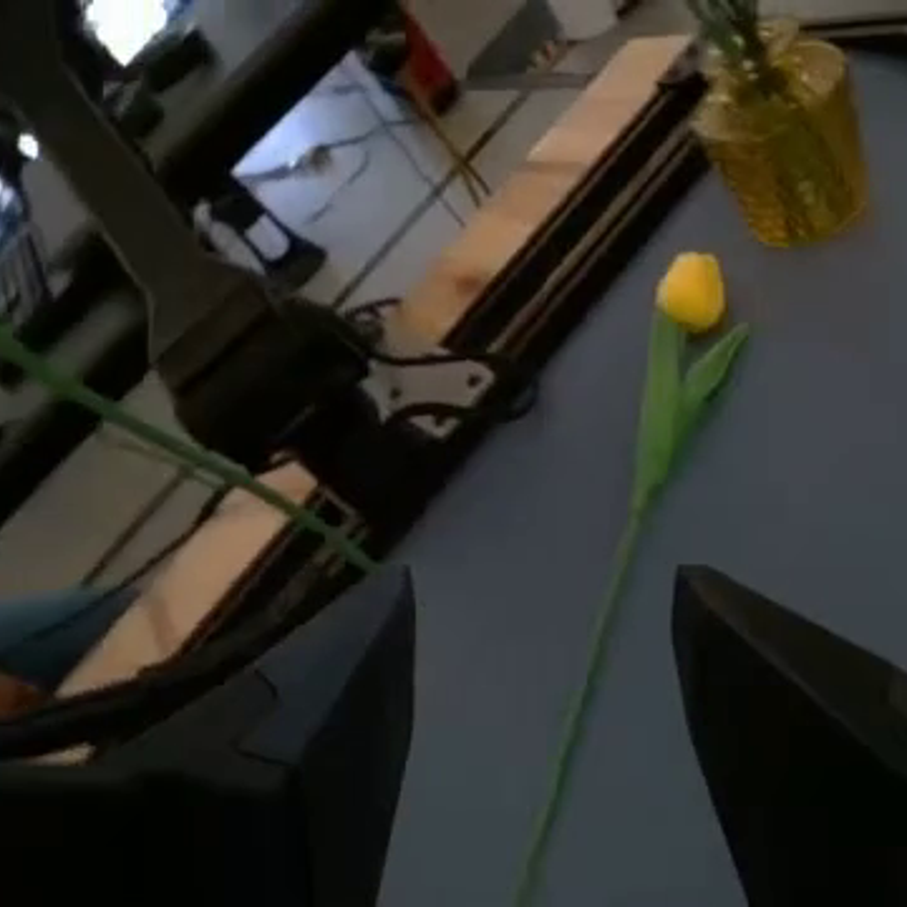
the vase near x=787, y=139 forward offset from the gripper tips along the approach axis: 12.5 inches
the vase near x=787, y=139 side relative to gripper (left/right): Right
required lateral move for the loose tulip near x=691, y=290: Right
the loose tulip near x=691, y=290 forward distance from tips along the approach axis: 12.4 inches
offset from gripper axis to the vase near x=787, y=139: Right by 5.4 inches, up by 2.4 inches
